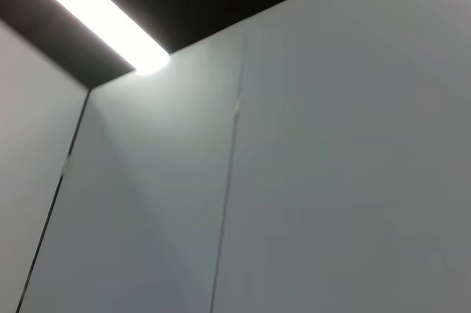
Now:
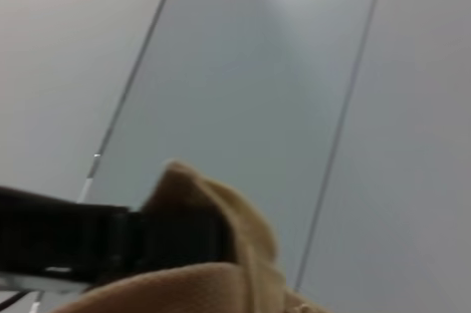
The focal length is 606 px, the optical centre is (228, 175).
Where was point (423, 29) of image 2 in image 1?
[265, 222]
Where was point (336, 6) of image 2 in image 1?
[198, 206]
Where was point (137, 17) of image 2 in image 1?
[30, 229]
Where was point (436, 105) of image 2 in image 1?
[282, 289]
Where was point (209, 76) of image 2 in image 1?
[98, 278]
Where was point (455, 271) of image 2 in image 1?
out of view
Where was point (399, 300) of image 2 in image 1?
out of view
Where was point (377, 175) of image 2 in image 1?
out of view
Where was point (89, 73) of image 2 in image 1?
out of view
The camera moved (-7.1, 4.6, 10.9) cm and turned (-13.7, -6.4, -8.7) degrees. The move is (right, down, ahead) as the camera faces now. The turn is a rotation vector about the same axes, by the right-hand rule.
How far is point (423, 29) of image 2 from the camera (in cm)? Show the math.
Same point in image 1: (265, 222)
Lens distortion: small
With the camera's turn undone = (265, 222) rotated by (13.7, 6.4, 8.7) degrees = (338, 87)
Disparity in x = 338 - 423 = -85 px
Pixels from centre = 338 - 228 = 110 px
Depth = (focal length · move right - pixels from centre · move ahead) / disparity = (606 · (-7.1) - 110 · 10.9) / (-85) = (-4302.6 - 1199) / (-85) = -5501.6 / (-85) = 64.7 cm
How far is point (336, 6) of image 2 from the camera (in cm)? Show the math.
Same point in image 1: (198, 206)
Lens distortion: small
With the camera's turn undone = (198, 206) rotated by (13.7, 6.4, 8.7) degrees = (273, 60)
Disparity in x = 273 - 336 = -63 px
Pixels from centre = 273 - 228 = 45 px
Depth = (focal length · move right - pixels from centre · move ahead) / disparity = (606 · (-7.1) - 45 · 10.9) / (-63) = (-4302.6 - 490.5) / (-63) = -4793.1 / (-63) = 76.1 cm
